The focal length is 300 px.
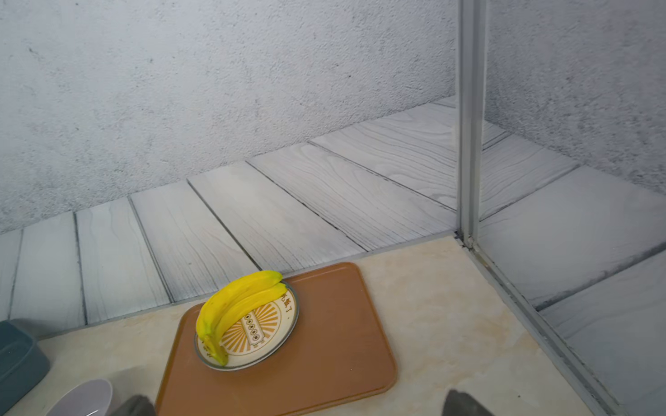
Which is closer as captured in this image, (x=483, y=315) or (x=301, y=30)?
(x=483, y=315)

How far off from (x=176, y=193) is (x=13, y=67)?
0.32 m

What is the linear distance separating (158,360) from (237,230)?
0.871 feet

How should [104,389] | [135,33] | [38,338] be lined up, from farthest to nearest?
[38,338] → [135,33] → [104,389]

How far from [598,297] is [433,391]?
0.756 ft

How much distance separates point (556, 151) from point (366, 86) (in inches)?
13.42

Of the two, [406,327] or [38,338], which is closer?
[406,327]

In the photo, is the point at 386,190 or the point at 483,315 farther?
the point at 386,190

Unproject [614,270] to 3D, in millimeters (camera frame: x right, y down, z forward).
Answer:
(324, 69, 389)

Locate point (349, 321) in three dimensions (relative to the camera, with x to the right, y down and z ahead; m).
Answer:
(0.024, 0.176, 0.499)

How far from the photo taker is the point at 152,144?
0.58m

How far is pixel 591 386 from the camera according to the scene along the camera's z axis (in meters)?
0.38

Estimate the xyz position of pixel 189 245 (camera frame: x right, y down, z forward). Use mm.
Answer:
(-310, 76, 620)

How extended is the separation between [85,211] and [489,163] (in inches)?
30.96

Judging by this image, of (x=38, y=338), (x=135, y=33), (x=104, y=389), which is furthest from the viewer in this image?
(x=38, y=338)

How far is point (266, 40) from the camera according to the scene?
558mm

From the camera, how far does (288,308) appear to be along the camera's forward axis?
20.47 inches

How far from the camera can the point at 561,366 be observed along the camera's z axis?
400mm

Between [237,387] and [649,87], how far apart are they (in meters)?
0.61

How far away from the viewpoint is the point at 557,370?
39.5cm

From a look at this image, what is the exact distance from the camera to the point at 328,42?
1.929 ft

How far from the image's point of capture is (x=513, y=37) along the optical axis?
508 millimetres

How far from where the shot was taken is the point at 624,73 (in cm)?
38.8
